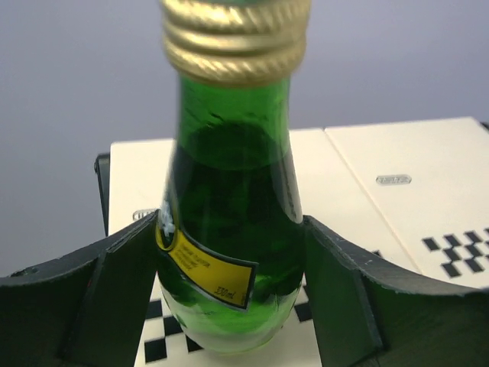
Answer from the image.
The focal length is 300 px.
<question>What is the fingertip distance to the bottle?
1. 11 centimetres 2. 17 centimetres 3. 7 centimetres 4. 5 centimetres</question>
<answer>4. 5 centimetres</answer>
